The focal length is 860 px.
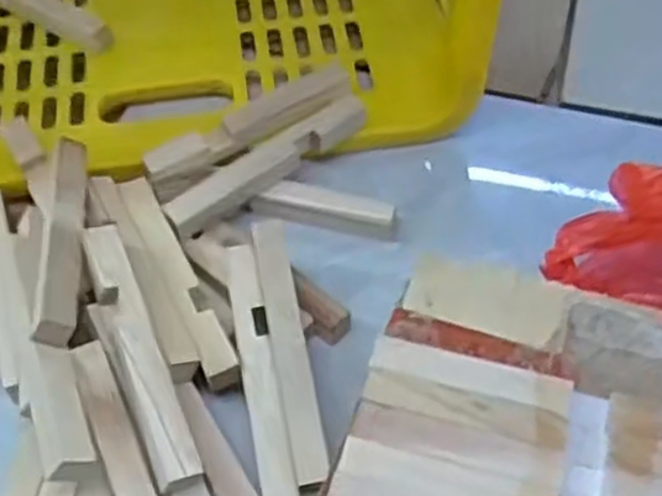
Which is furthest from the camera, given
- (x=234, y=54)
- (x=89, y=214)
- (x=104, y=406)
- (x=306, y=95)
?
(x=234, y=54)

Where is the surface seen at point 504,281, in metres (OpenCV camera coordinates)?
(0.095, 0.019, 0.472)

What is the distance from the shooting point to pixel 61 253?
469 mm

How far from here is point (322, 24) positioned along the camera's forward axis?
2.122ft

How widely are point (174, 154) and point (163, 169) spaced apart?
0.013 meters

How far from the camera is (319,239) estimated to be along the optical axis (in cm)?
53.9

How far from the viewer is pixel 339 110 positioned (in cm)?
56.0

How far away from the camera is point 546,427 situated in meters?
0.379

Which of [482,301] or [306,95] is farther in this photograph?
[306,95]

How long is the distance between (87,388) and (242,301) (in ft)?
0.313

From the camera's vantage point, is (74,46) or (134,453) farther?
(74,46)

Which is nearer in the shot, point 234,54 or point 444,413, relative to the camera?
point 444,413

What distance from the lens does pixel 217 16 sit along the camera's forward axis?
25.74 inches

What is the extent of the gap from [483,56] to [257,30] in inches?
7.62

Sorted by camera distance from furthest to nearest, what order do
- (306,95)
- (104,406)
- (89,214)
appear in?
(306,95) → (89,214) → (104,406)

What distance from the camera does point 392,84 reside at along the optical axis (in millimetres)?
611

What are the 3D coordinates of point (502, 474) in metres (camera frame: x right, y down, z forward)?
(0.073, 0.097, 0.369)

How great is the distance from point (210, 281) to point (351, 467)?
15.8 cm

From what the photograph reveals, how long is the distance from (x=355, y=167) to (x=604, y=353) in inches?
8.91

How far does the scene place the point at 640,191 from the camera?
44.5 centimetres

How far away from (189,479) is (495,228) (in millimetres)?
247

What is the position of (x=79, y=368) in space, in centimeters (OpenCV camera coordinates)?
(-12.7, 6.1, 43.4)

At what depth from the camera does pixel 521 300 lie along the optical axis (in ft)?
1.514
